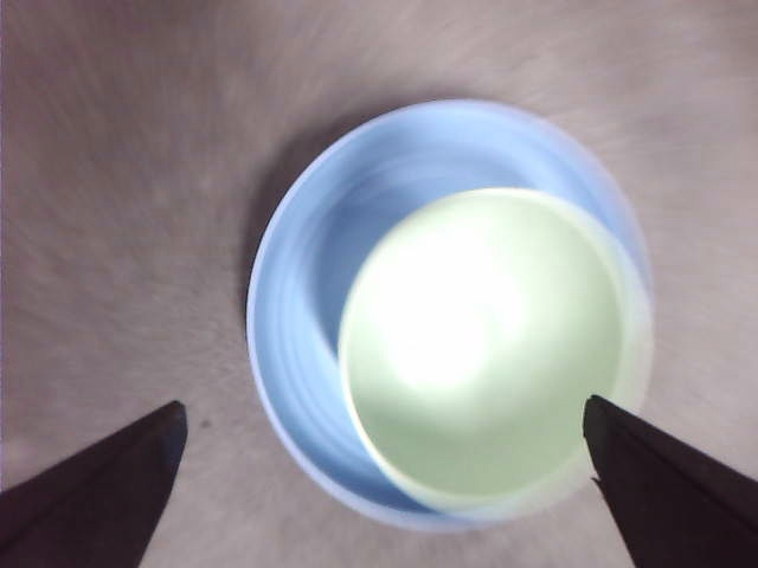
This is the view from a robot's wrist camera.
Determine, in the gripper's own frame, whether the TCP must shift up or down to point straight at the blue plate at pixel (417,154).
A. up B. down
A
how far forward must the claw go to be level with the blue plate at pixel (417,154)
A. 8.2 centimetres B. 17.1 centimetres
B
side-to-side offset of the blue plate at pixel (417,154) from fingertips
1.4 centimetres to the right
